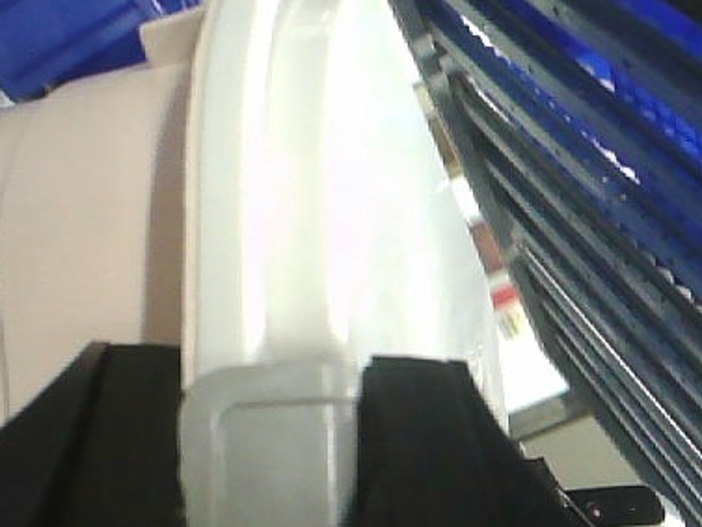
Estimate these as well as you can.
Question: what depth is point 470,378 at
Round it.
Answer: 11 cm

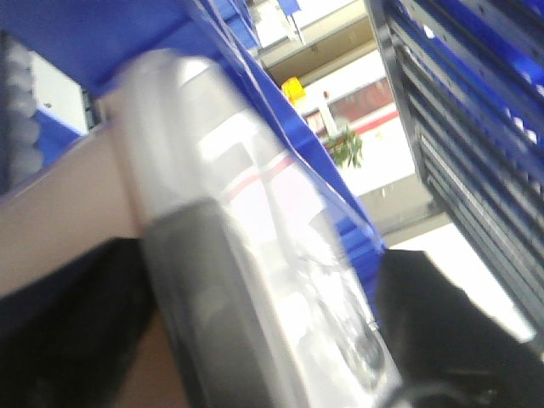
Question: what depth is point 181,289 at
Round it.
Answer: 10 cm

